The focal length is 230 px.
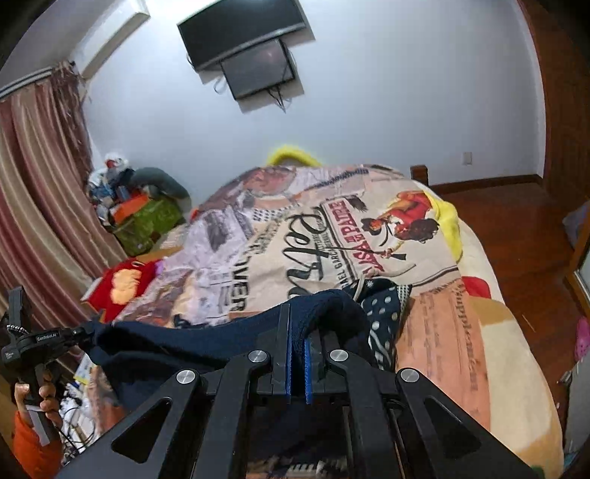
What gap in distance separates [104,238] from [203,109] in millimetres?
1266

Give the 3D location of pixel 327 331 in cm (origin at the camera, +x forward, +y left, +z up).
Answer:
(9.5, -1.4, -4.0)

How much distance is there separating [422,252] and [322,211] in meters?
0.244

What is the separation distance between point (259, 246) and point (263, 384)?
0.430 m

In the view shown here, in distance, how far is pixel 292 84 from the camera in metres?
1.168

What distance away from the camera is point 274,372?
70 millimetres

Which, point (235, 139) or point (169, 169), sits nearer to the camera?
point (235, 139)

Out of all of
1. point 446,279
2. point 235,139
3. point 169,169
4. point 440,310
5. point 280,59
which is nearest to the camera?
point 440,310

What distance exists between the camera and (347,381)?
6.3cm

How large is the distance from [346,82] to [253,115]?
615mm

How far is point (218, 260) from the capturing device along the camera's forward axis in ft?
1.997

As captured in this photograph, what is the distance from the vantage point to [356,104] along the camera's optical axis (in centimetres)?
119.5

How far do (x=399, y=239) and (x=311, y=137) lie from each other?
3.836 feet

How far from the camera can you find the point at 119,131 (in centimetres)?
138.5

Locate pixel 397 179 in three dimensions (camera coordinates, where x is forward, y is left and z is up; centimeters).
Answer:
(57.9, -28.0, 16.8)

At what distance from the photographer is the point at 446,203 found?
44.3 centimetres

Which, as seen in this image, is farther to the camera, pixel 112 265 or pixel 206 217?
pixel 112 265

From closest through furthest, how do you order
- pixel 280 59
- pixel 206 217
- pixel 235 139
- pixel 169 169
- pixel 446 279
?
pixel 446 279 < pixel 206 217 < pixel 280 59 < pixel 235 139 < pixel 169 169

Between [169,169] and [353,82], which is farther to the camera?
[169,169]

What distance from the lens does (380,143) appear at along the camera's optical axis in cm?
132.2

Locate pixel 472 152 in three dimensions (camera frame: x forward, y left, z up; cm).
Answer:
(120.1, -125.2, 63.3)

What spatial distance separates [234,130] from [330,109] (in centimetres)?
64.0

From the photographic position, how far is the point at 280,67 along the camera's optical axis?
3.443 ft
